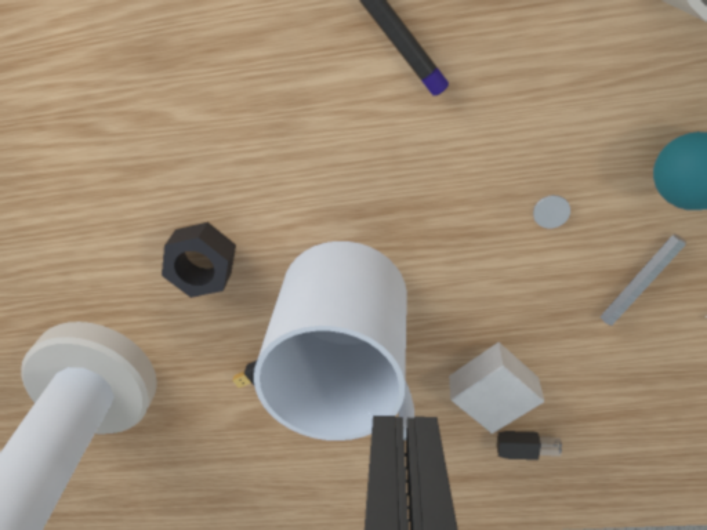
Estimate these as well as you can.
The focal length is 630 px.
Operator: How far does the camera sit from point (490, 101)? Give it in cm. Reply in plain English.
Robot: It's 32.9 centimeters away.
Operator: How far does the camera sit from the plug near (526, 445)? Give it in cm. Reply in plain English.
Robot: It's 43.8 centimeters away.
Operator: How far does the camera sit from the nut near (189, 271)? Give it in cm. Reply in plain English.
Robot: It's 39.1 centimeters away.
